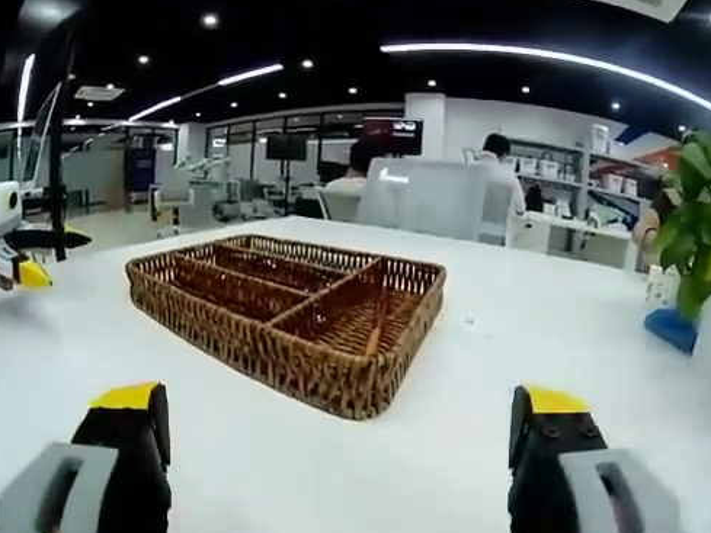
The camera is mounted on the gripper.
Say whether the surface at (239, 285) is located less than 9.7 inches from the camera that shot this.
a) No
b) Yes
a
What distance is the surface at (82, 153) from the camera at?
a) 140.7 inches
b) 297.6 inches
a
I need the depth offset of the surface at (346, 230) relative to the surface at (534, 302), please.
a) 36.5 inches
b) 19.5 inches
b
